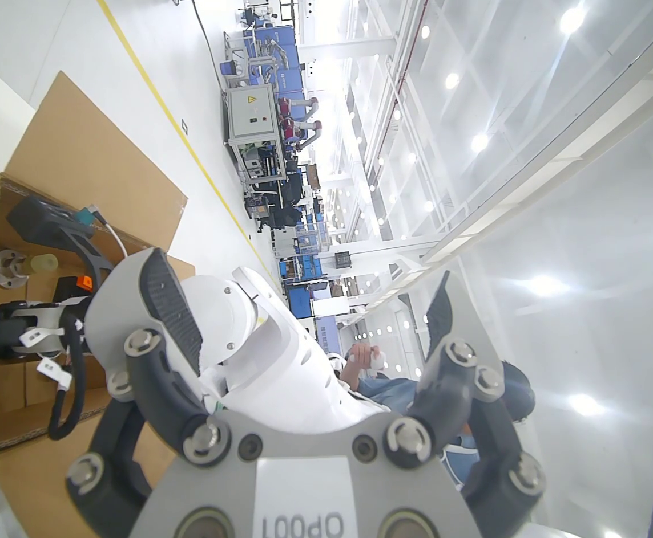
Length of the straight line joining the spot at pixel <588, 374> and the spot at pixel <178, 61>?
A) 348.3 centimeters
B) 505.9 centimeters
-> B) 505.9 centimeters
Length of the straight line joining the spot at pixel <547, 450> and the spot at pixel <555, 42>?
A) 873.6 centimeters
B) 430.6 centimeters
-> B) 430.6 centimeters
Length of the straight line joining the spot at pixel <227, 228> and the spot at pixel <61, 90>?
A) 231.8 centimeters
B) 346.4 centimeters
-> B) 346.4 centimeters
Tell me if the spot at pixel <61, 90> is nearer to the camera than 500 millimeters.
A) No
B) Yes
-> B) Yes
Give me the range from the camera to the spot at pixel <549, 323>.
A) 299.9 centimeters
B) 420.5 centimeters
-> A) 299.9 centimeters
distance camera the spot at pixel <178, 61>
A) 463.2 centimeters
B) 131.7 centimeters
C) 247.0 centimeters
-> C) 247.0 centimeters
